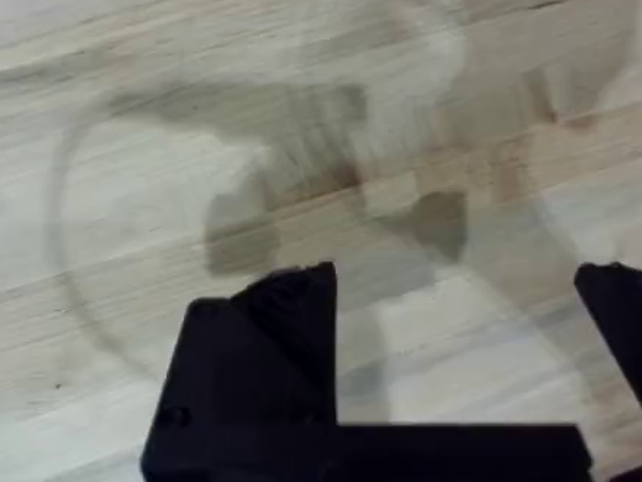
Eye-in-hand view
> What's the range from the camera to the surface at (48, 417) (cm)?
Approximately 38.7 cm.
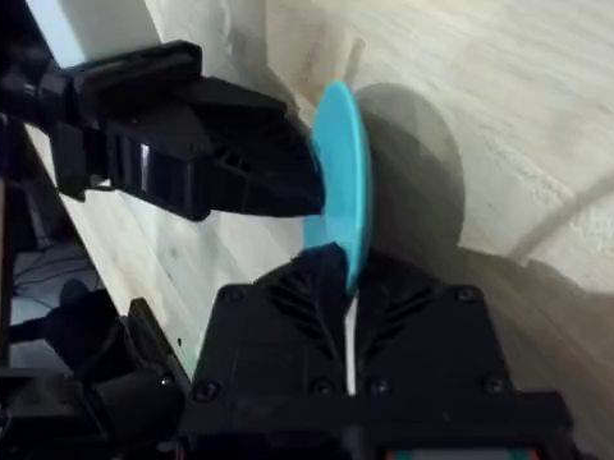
> What's the range from the camera to the surface at (448, 104) (cm)?
Approximately 20.0 cm.
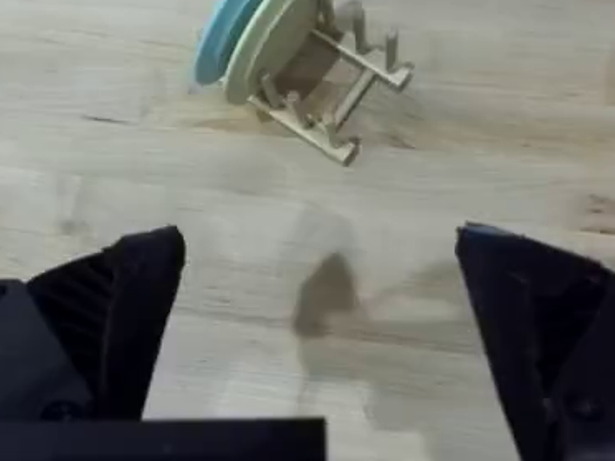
> What's the range from the camera to the surface at (359, 40) (cm)?
Approximately 40.6 cm.
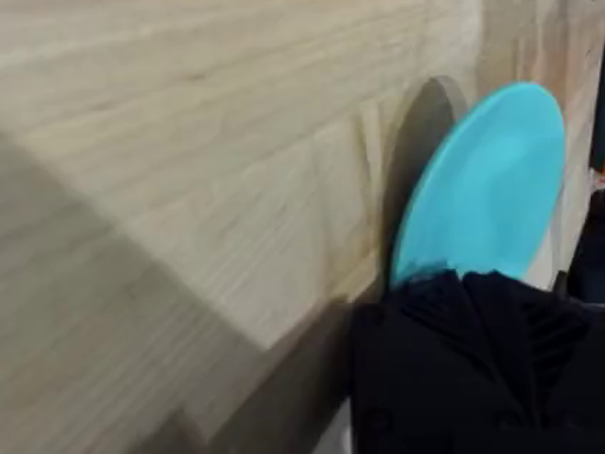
> What's the range from the camera to the surface at (313, 107) (cm)?
Approximately 13.1 cm.
